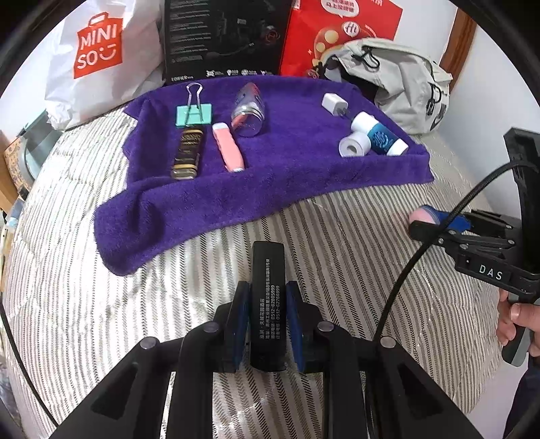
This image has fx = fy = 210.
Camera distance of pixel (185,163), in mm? Pixel (185,163) sits 164 mm from the camera.
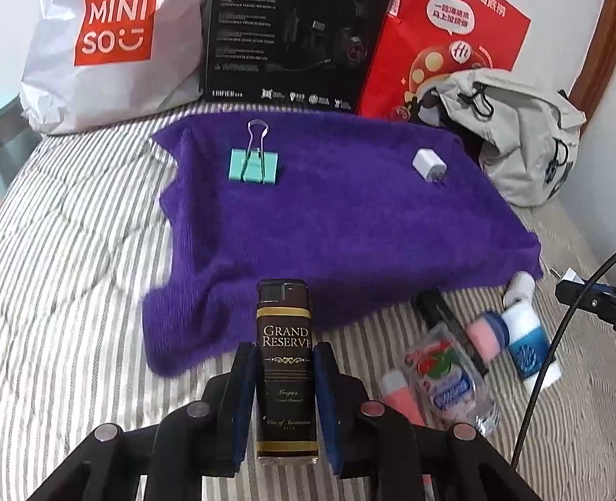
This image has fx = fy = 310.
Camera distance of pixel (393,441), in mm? Pixel (393,441) sits 61 mm from the camera.
